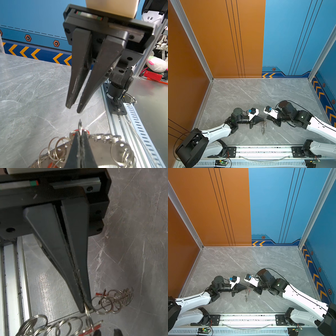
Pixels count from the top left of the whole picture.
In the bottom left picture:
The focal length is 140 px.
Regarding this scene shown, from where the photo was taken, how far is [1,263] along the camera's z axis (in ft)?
1.122

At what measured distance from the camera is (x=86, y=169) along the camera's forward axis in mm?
117

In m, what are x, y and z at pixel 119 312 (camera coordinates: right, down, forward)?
(0.072, 0.115, 0.262)

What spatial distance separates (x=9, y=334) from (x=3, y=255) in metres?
0.164

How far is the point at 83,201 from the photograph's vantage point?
0.106 m

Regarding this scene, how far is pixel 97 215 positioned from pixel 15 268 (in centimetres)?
25.7

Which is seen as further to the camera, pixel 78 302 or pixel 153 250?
pixel 153 250

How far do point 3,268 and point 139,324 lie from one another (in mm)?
315

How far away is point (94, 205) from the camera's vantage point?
0.437 feet

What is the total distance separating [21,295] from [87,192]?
262mm

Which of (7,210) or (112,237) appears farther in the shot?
(112,237)

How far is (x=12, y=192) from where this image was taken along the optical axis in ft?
0.334

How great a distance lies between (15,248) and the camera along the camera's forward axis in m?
0.357

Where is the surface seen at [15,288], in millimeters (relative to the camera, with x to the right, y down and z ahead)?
(-140, 72, 315)

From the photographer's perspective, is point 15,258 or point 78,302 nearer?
point 78,302

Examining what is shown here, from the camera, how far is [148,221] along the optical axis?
0.335 meters

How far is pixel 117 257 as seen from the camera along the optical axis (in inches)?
12.14
